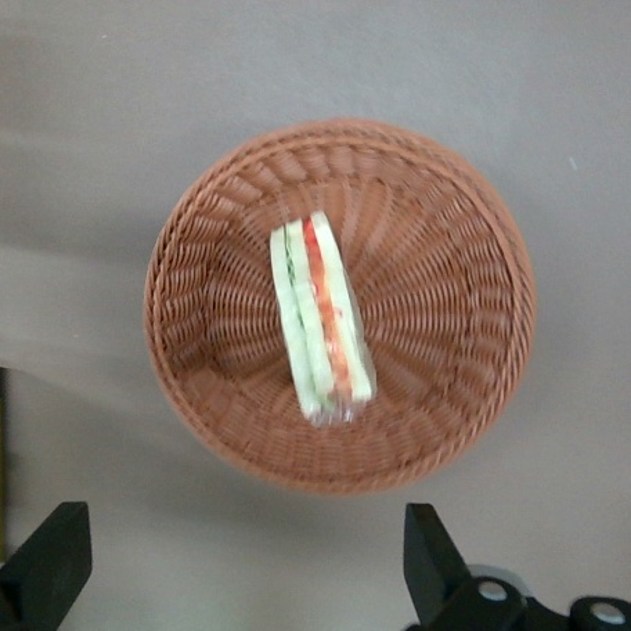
How far does the sandwich seen at column 320, row 318 sit from the gripper fingertips?
Answer: 21.3 cm
